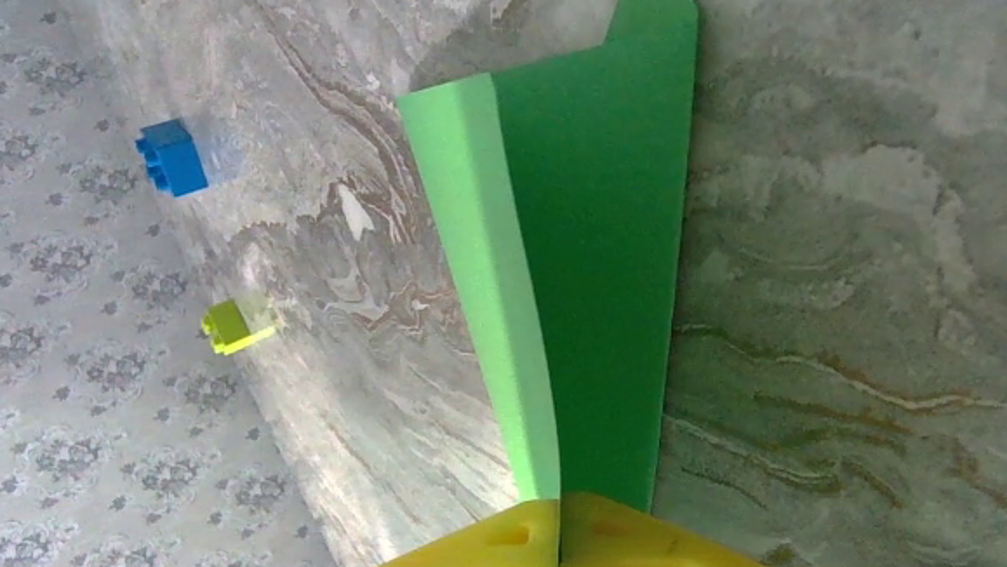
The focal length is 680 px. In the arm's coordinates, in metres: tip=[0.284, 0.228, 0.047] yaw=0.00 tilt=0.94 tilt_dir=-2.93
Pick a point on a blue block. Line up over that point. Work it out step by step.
Blue block: pixel (176, 173)
Going straight down, the gripper lands at: (716, 423)
Gap right in the picture ≈ -0.354 m
Gap up in the picture ≈ -0.081 m (as if seen from straight overhead; perspective puts the point's pixel above the landing spot)
Picture right, in the arm's axes = (cos(yaw), sin(yaw)) = (cos(0.00), sin(0.00)) = (1.000, 0.000)
Picture up, in the arm's axes = (-sin(yaw), cos(yaw)) = (0.000, 1.000)
Move = gap right * picture right + gap up * picture up = -0.354 * (1.000, 0.000) + (-0.081) * (0.000, 1.000) = (-0.354, -0.081) m
Goal = tip + move = (0.284, 0.228) + (-0.354, -0.081) = (-0.070, 0.147) m
Distance to move = sqrt((-0.354)^2 + (-0.081)^2) = 0.363 m
Lined up to begin with (within 0.02 m)? 0.363 >= 0.02, so no
